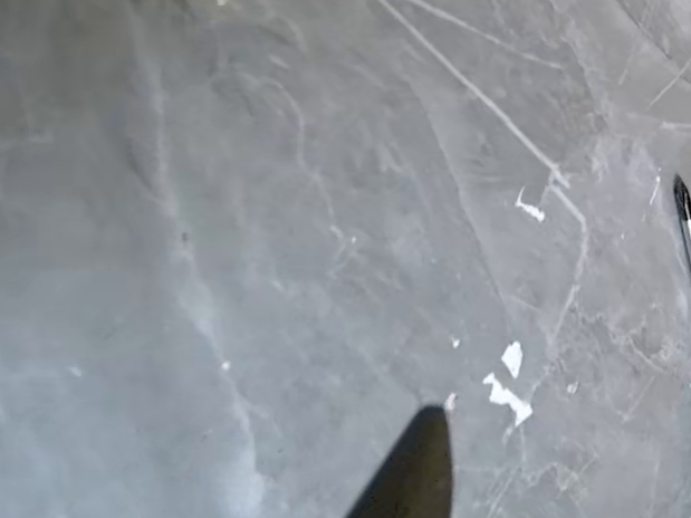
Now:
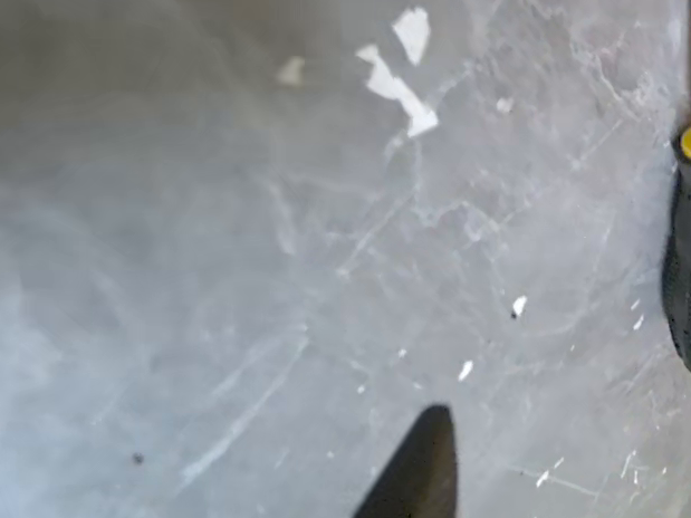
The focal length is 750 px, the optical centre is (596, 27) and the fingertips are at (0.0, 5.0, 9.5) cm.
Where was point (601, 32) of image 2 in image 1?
[629, 319]
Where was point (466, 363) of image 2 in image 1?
out of view
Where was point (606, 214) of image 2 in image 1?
[654, 449]
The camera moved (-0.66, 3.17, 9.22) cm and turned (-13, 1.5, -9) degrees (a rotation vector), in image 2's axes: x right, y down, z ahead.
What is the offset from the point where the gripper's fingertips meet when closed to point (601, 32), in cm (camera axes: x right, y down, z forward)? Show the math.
In image 1: (629, 319)
Lens distortion: small, but non-square pixels can throw off triangulation
Depth by eye ≈ 17.0 cm
Right of the camera = (x - centre x) · depth / focal length = (601 - 596) · 17.0 / 750 = 0.1 cm
Down from the camera = (y - centre y) · depth / focal length = (32 - 27) · 17.0 / 750 = 0.1 cm
From the fingertips = (right, down, depth) - fingertips = (0.1, 0.1, 17.0) - (0.0, 5.0, 9.5) = (0.1, -4.9, 7.5) cm
If I closed now, would that point be between the fingertips? no
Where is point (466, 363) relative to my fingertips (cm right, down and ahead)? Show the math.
In image 1: out of view, so can't triangulate
Depth by eye ≈ 17.4 cm
Right of the camera ≈ -3.0 cm
Down from the camera ≈ 7.3 cm
From the fingertips = (right, down, depth) - fingertips = (-3.0, 7.3, 17.4) - (0.0, 5.0, 9.5) = (-3.0, 2.3, 7.9) cm
If I closed now, would that point be between the fingertips? no
